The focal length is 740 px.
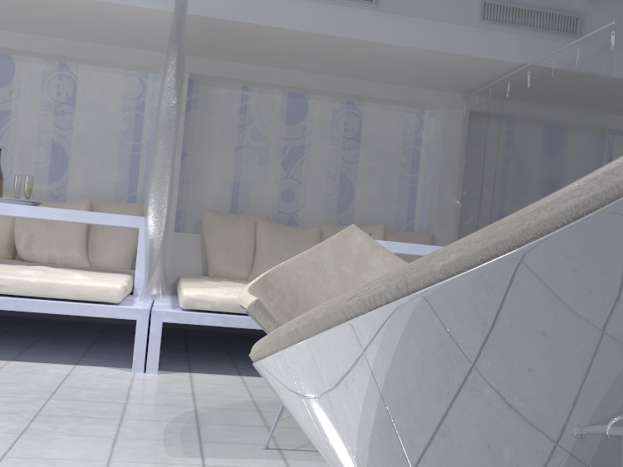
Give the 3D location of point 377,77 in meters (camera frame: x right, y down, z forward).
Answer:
(0.50, -1.17, 5.58)

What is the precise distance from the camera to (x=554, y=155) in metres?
4.31

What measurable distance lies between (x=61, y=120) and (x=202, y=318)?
2.73 meters

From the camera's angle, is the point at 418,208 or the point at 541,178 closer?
the point at 541,178

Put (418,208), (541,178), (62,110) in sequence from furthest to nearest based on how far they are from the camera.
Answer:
(418,208), (62,110), (541,178)

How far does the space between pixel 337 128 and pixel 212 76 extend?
107cm

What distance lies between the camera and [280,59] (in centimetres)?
531

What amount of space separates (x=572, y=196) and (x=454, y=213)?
5.25 m

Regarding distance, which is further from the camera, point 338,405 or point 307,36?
point 307,36

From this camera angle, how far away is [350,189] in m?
5.88

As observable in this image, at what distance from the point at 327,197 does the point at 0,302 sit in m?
3.04

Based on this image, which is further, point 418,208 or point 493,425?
point 418,208

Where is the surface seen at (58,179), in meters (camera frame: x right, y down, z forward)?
(-1.88, -0.40, 5.46)

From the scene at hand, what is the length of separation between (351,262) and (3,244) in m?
3.13

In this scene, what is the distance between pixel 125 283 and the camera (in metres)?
3.59

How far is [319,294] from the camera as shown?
110 inches

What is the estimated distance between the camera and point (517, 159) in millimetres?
4800

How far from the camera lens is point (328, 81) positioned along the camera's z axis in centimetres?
565

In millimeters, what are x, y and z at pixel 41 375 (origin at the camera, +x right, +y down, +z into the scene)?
(-1156, 605, 3117)

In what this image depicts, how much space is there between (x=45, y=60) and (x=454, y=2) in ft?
9.75

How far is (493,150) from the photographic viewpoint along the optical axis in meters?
5.16

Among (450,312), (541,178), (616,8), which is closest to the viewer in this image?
(450,312)

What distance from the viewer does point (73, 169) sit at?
5482 mm
